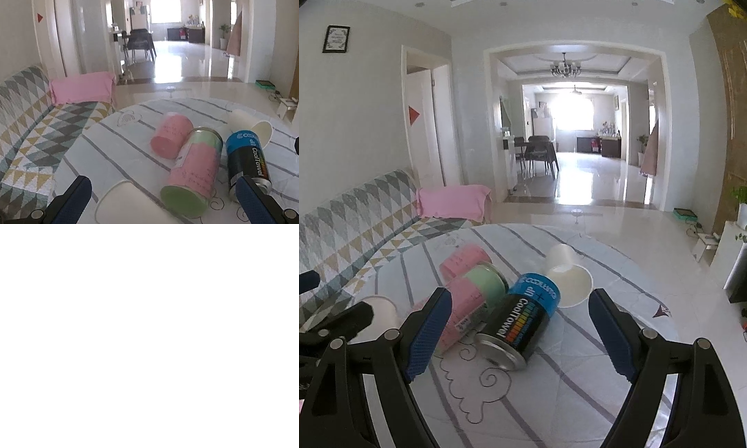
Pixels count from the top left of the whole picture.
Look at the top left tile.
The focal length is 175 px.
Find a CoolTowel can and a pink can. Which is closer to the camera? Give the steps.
CoolTowel can: pixel (247, 164), depth ≈ 21.0 cm
Pink can: pixel (170, 135), depth ≈ 28.8 cm
Comparison: 21.0 < 28.8
Closer to the camera: CoolTowel can
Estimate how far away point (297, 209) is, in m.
0.186
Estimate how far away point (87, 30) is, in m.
2.038
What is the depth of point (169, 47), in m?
4.494
